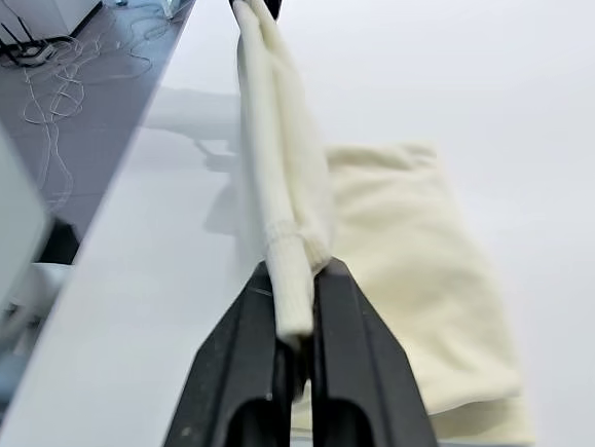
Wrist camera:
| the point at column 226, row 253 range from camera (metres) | 0.23 |
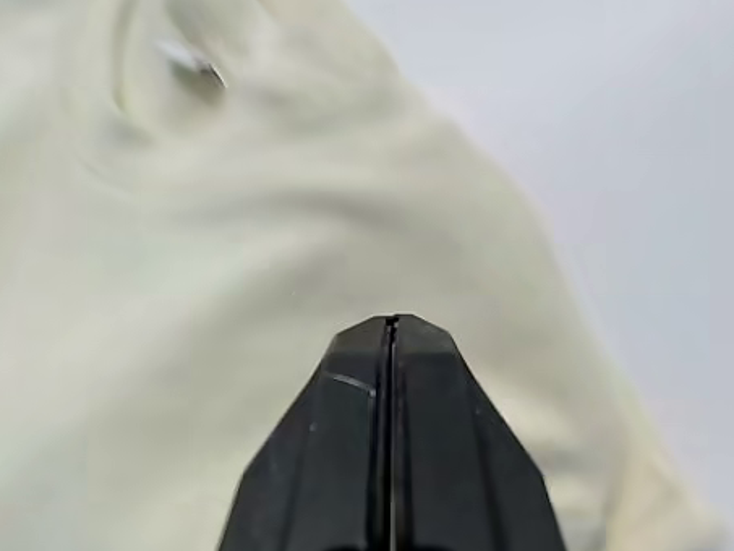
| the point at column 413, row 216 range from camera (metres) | 0.14 |
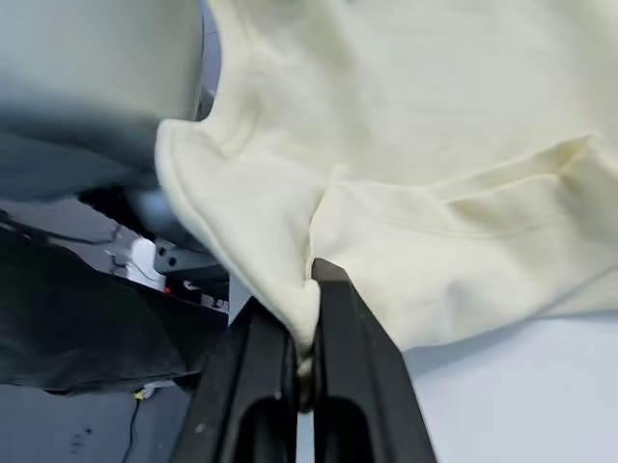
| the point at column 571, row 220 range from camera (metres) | 0.12 |
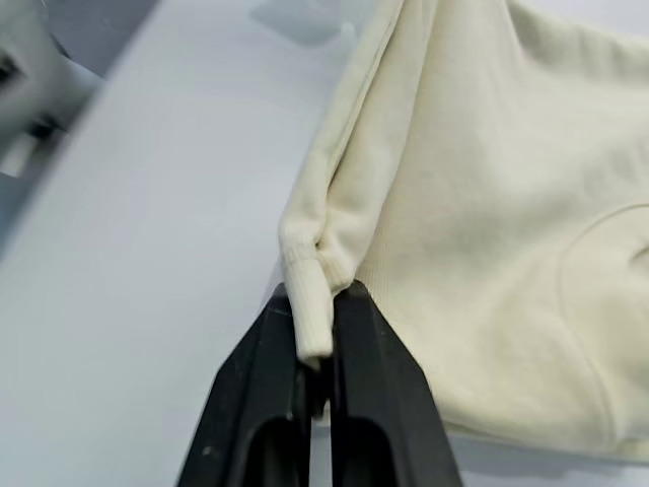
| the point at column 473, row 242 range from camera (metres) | 0.11 |
